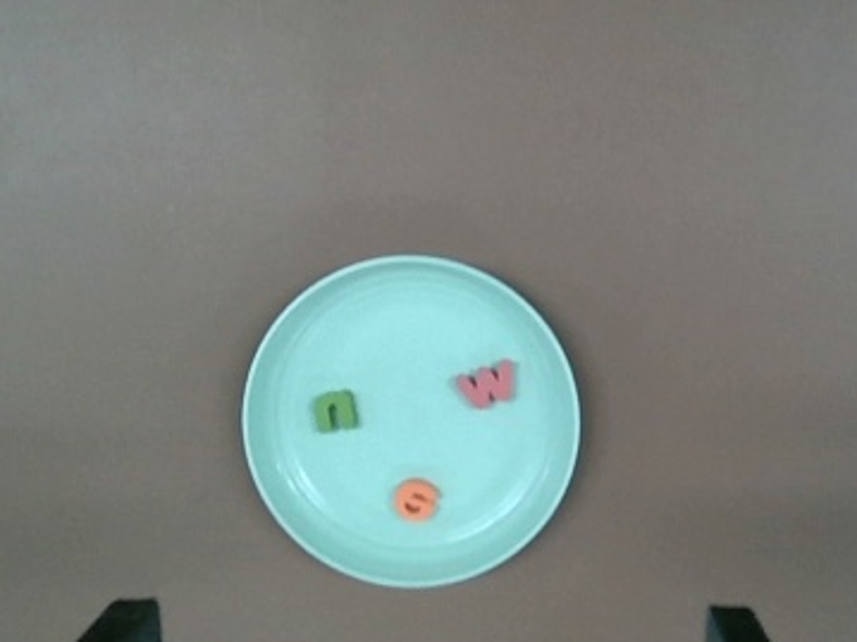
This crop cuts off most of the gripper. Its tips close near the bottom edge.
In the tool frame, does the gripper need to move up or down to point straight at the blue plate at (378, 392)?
You'd move down.
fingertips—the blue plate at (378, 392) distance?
About 15.9in from the blue plate at (378, 392).
